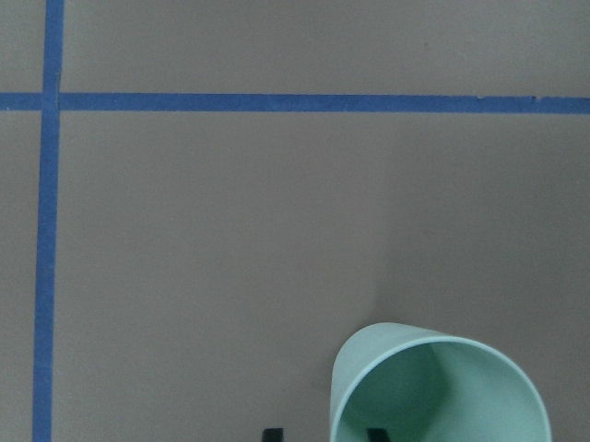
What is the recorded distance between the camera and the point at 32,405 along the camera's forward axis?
221 millimetres

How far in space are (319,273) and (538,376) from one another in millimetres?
129

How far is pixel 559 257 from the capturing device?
23.1 centimetres

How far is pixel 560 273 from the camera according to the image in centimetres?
23.1

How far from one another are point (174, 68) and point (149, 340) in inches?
5.72

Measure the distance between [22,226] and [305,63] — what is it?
0.570 ft

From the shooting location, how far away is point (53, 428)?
221 millimetres

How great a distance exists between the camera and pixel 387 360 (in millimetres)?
225

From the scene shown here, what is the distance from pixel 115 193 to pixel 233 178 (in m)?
0.063

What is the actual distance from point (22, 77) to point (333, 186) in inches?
6.94

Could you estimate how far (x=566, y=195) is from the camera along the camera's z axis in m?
0.233

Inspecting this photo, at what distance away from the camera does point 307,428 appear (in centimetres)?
22.4

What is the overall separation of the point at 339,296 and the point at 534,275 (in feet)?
0.346

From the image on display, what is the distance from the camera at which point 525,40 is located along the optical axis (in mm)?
237

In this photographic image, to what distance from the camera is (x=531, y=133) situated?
0.234 meters

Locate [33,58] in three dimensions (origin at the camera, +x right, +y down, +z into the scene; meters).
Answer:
(-0.141, -0.089, 0.229)

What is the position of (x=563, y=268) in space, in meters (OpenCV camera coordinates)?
(0.145, 0.024, 0.231)

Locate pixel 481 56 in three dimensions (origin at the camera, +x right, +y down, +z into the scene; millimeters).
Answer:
(102, -92, 235)
